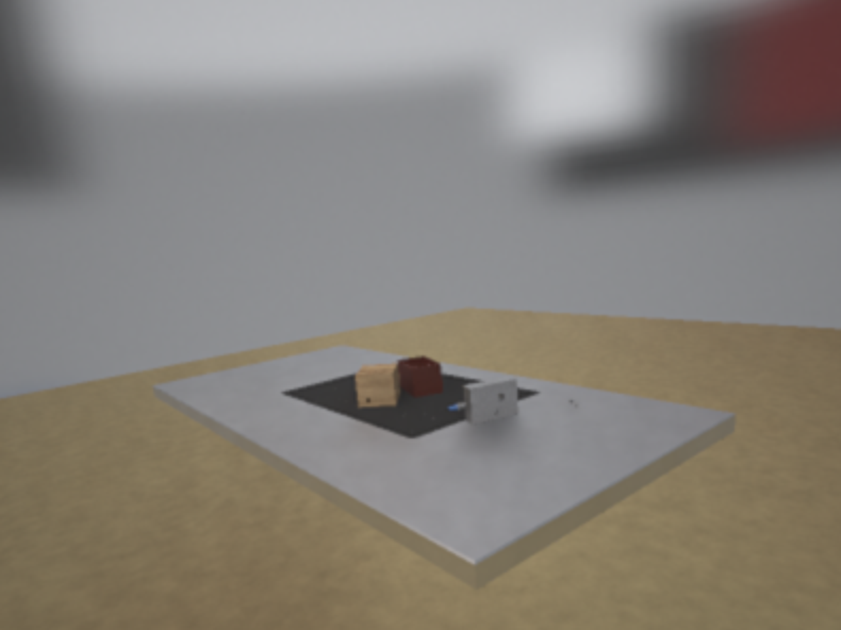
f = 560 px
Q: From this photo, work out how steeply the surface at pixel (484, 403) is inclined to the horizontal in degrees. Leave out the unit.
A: 89
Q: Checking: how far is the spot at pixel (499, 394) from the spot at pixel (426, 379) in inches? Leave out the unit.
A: 7
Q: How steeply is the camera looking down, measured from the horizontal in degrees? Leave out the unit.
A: 8
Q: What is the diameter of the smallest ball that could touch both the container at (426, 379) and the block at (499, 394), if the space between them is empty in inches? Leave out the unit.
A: 7
